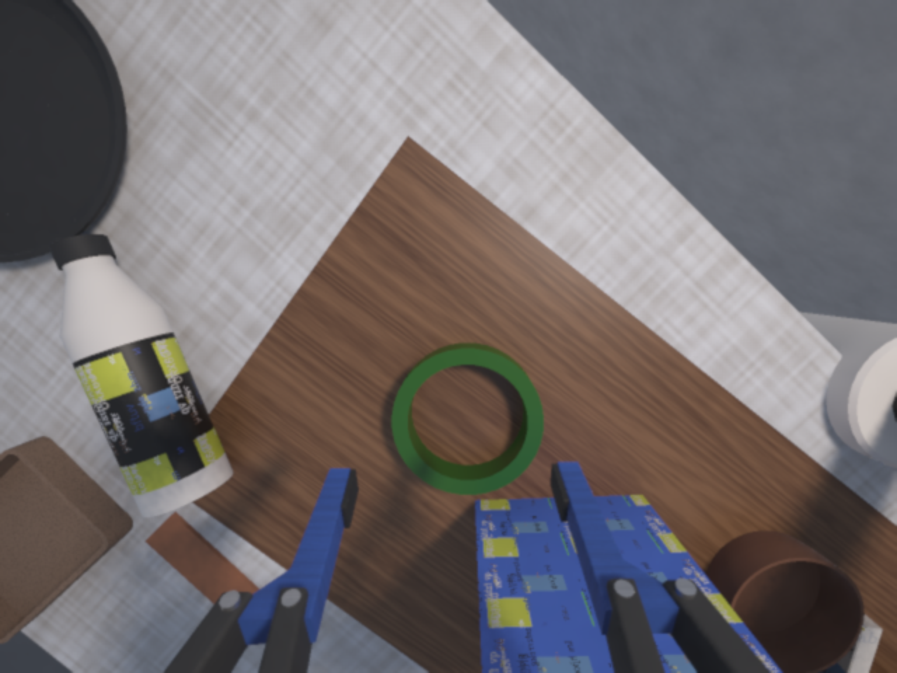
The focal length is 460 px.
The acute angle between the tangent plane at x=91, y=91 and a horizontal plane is 0 degrees.
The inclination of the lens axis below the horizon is 82 degrees.
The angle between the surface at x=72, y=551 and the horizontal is 0 degrees.
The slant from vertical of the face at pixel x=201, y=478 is 34 degrees.
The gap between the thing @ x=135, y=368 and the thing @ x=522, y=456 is 112 mm.
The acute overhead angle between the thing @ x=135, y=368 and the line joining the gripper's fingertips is 72 degrees.
